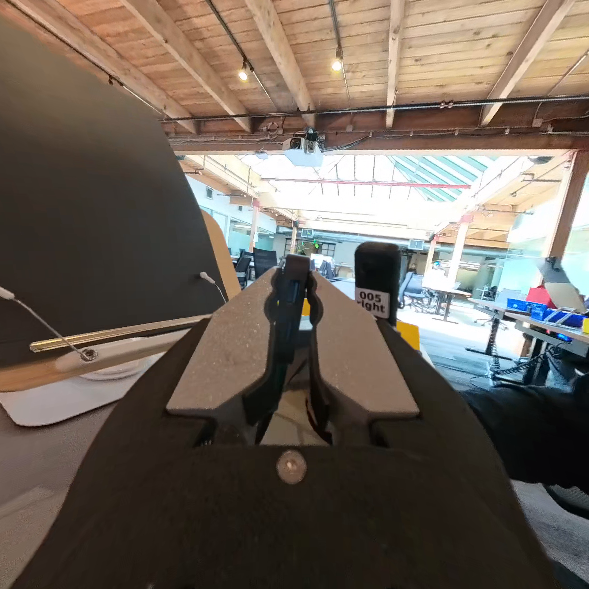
Distance to the point at [97, 164] exceeds distance to the point at [75, 460] by how much? -> 4 inches.
Find the distance between the point at [156, 7] and the camera. -> 104 inches.
Which is the more distant of the point at [514, 127] and the point at [220, 290]? -> The point at [514, 127].
